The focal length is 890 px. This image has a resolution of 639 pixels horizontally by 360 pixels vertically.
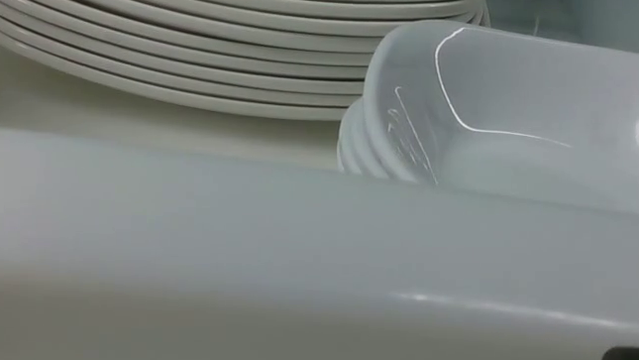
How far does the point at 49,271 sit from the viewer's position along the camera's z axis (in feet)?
0.37

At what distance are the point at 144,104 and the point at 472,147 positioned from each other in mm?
175

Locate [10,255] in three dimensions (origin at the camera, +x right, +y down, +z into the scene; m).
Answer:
(-0.039, 0.010, 0.113)

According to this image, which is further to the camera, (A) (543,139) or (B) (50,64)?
(B) (50,64)

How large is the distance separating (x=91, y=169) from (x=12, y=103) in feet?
0.95

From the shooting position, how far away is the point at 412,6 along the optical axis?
0.35 metres

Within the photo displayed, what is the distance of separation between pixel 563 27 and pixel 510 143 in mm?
285

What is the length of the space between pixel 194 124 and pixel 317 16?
0.275 ft

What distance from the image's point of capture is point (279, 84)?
376mm

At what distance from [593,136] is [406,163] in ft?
0.24

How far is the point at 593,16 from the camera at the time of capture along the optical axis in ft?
1.74

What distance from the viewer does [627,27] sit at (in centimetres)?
48.4

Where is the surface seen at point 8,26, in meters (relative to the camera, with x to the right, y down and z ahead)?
(-0.130, -0.064, 0.376)

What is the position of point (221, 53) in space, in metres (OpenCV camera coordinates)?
(-0.040, -0.052, 0.368)

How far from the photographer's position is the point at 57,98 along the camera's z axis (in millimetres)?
402

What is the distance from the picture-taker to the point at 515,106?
30.2cm

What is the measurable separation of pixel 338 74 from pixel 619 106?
119mm

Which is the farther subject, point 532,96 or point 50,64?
point 50,64

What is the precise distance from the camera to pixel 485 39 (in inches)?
11.90

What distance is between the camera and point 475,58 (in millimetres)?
300
